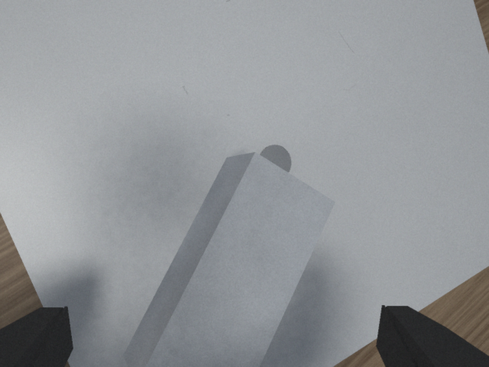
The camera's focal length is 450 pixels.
(1) Ignoring left-right and up-down, how far ahead of the fingers along the tool axis is the coin? Use m. Digits only.
Solution: 0.106
(2) In order to align with the spot at pixel (96, 161), should the arm translate left or right?
Solution: left
(3) Is the coin positioned to the left or right of the gripper in this frame?
Solution: right
